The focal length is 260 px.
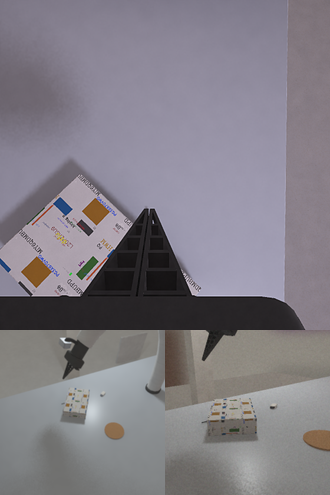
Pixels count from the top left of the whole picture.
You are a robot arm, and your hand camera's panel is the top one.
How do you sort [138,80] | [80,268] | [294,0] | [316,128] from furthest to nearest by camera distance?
[294,0]
[316,128]
[138,80]
[80,268]

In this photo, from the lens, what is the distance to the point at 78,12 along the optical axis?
402mm

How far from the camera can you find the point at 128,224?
0.927 feet

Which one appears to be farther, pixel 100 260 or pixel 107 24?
pixel 107 24

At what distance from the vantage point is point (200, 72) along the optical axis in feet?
1.28

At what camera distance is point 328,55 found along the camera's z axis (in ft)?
4.83

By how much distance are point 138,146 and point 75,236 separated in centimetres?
14.0

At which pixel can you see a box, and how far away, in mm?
(67, 242), 272 mm

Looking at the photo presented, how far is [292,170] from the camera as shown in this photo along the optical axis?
1.26 metres

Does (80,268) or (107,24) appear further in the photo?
(107,24)

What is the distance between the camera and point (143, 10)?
1.360 ft

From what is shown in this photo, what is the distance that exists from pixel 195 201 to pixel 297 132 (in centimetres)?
119.0

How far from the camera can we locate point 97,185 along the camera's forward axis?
0.33 m

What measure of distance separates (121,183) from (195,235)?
0.378 feet

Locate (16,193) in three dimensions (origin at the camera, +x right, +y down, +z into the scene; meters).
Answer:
(-0.185, 0.035, 0.320)

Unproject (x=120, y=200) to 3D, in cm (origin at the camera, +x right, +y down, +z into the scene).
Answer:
(-5.7, 4.5, 32.9)

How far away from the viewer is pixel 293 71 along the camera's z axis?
142.1 centimetres

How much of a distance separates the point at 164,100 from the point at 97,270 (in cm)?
24.0
